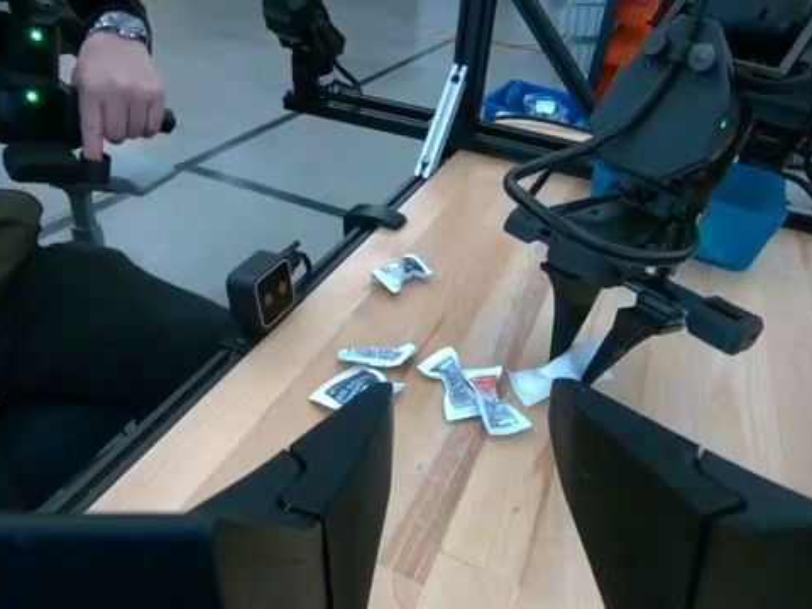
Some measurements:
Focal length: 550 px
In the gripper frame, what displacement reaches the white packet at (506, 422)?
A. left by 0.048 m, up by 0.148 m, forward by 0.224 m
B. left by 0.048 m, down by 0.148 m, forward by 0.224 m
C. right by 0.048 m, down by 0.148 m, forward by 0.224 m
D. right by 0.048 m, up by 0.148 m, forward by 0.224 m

C. right by 0.048 m, down by 0.148 m, forward by 0.224 m

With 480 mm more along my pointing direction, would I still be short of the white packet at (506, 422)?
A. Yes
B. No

B. No

